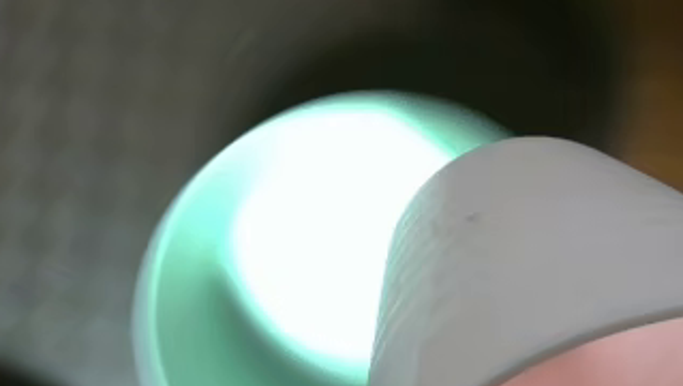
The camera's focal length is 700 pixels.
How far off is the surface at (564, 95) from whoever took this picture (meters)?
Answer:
0.229 m
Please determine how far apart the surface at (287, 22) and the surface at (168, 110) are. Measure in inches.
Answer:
1.9 in
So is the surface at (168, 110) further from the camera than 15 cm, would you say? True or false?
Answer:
True
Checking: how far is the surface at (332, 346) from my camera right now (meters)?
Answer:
0.234 m
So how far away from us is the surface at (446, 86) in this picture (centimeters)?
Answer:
22.9 cm
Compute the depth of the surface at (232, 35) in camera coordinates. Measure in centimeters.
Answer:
22.8 cm
